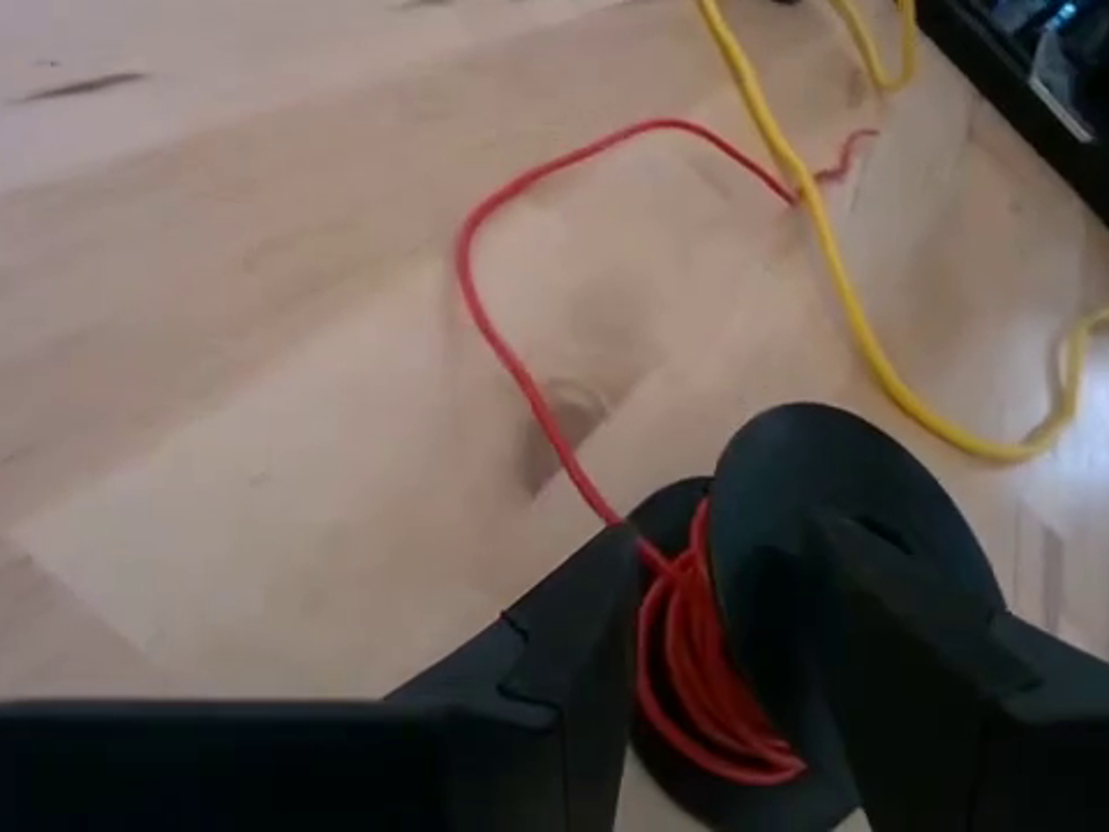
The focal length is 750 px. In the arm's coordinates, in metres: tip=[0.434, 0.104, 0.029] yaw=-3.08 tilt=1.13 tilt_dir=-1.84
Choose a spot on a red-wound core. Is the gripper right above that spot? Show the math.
Red-wound core: at (678, 625)
Where the gripper would land: (717, 553)
Gap right in the image ≈ 0.000 m
Gap up in the image ≈ -0.007 m
Image right, in the arm's axes = (cos(yaw), sin(yaw)) = (cos(-3.08), sin(-3.08)) = (-0.998, -0.062)
Image up, in the arm's axes = (-sin(yaw), cos(yaw)) = (0.062, -0.998)
Move = gap right × image right + gap up × image up = 0.000 × (-0.998, -0.062) + (-0.007) × (0.062, -0.998) = (0.000, 0.007) m
New position = tip + move = (0.434, 0.104) + (0.000, 0.007) = (0.434, 0.111) m
Distance to move = √(0.000² + 0.007²) = 0.007 m
Lined up (within 0.02 m)? 0.007 < 0.02, so yes
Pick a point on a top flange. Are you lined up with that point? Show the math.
Top flange: at (839, 472)
Where the gripper would land: (717, 553)
Gap right in the image ≈ 0.019 m
Gap up in the image ≈ 0.016 m
Image right, in the arm's axes = (cos(yaw), sin(yaw)) = (cos(-3.08), sin(-3.08)) = (-0.998, -0.062)
Image up, in the arm's axes = (-sin(yaw), cos(yaw)) = (0.062, -0.998)
Move = gap right × image right + gap up × image up = 0.019 × (-0.998, -0.062) + 0.016 × (0.062, -0.998) = (-0.018, -0.017) m
New position = tip + move = (0.434, 0.104) + (-0.018, -0.017) = (0.416, 0.087) m
Distance to move = √((-0.018)² + (-0.017)²) = 0.025 m
Lined up (within 0.02 m)? 0.025 ≥ 0.02, so no
